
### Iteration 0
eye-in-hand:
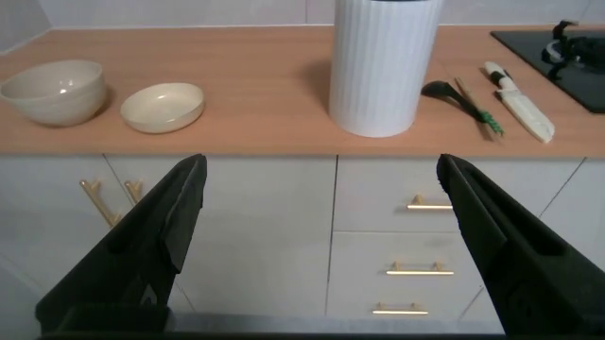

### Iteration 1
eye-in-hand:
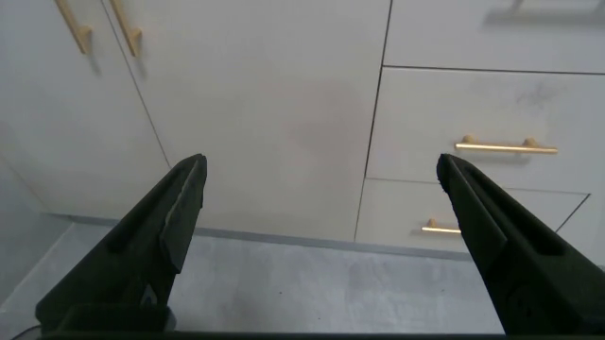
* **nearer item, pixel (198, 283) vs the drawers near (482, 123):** drawers near (482, 123)
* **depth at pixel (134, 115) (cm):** 52.1
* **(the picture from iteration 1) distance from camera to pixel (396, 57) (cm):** 40.4
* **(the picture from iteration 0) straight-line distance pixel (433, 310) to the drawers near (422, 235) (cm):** 35.2
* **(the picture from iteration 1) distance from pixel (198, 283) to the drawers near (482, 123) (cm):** 67.0
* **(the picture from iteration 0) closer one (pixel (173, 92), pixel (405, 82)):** pixel (405, 82)
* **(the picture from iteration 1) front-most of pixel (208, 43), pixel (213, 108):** pixel (208, 43)
